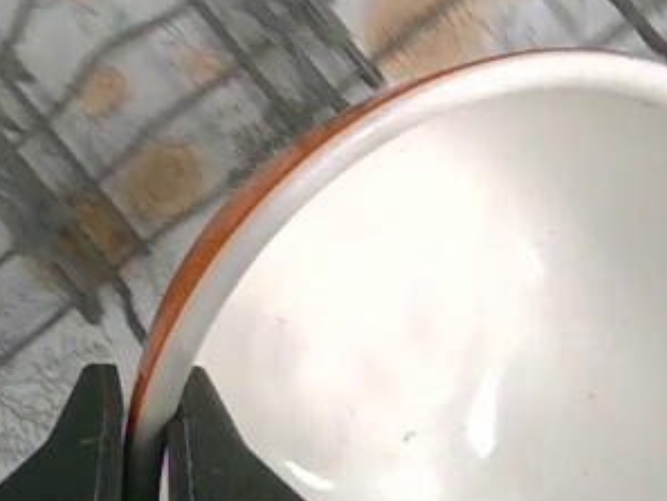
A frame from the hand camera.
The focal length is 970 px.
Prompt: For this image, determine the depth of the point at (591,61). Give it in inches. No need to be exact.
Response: 5 inches

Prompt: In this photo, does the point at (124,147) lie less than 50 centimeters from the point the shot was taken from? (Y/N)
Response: Y

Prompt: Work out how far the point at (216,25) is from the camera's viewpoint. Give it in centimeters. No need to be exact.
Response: 34 centimeters

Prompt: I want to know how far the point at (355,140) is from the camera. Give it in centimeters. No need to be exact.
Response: 12 centimeters

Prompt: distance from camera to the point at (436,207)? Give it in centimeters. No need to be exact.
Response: 16 centimeters

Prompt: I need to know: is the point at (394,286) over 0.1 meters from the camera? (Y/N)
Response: Y

